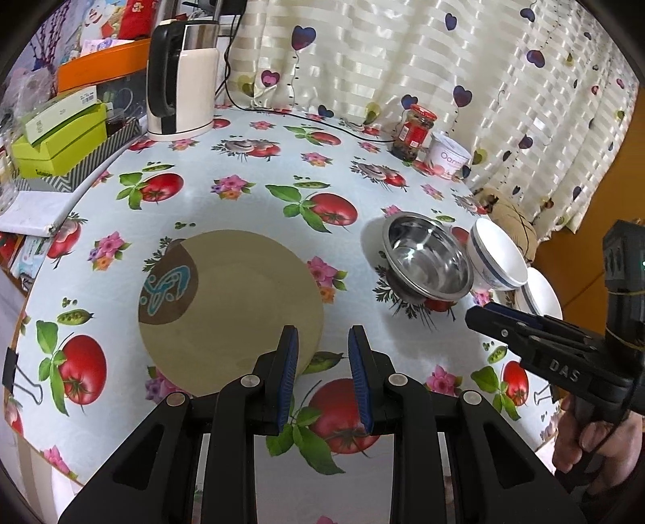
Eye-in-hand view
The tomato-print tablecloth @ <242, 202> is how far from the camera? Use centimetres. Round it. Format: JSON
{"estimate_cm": 29}
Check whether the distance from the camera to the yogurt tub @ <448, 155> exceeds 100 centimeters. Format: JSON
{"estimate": false}
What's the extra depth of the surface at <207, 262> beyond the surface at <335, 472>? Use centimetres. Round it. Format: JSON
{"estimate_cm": 5}
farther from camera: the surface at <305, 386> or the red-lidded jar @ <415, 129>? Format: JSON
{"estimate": "red-lidded jar @ <415, 129>"}
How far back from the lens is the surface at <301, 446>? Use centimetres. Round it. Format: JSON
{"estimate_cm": 15}
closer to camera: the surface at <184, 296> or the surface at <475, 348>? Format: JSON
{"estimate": "surface at <184, 296>"}
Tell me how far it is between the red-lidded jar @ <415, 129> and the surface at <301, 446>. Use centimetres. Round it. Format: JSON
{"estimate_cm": 57}
